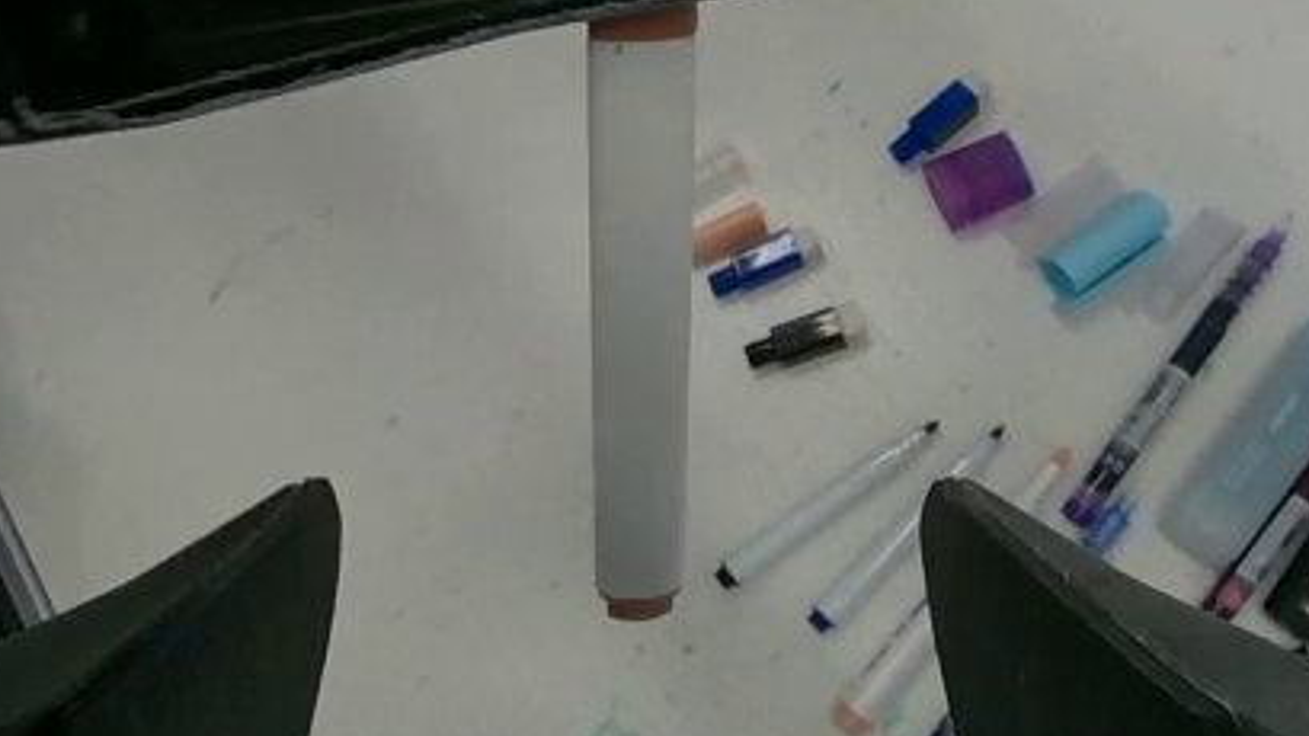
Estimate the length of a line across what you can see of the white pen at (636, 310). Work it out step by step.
Actual span ~ 1.2 cm
Opposite edges: (589, 310), (689, 312)
Apparent span = sqrt((689 - 589)**2 + (312 - 310)**2) = 100 px
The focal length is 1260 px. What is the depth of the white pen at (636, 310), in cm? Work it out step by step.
Depth = focal length * actual span / apparent span = 1260 * 1.2 / 100 = 15.1 cm
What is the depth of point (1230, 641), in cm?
9.2
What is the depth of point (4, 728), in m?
0.07
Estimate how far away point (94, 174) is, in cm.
52.5
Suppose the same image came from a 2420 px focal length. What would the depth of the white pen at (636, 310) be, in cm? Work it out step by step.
Depth = focal length * actual span / apparent span = 2420 * 1.2 / 100 = 29.0 cm
